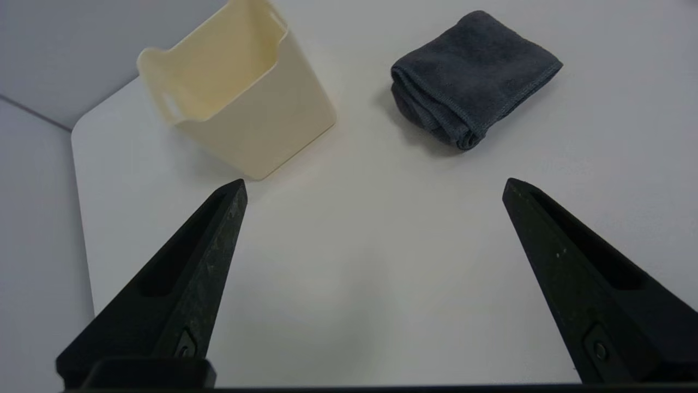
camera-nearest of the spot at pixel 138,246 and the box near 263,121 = box near 263,121
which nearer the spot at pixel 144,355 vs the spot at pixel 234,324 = spot at pixel 144,355
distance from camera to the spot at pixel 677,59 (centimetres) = 27.6
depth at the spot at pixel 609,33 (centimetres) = 30.0
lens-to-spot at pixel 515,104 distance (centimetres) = 27.9
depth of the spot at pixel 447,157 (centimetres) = 30.9
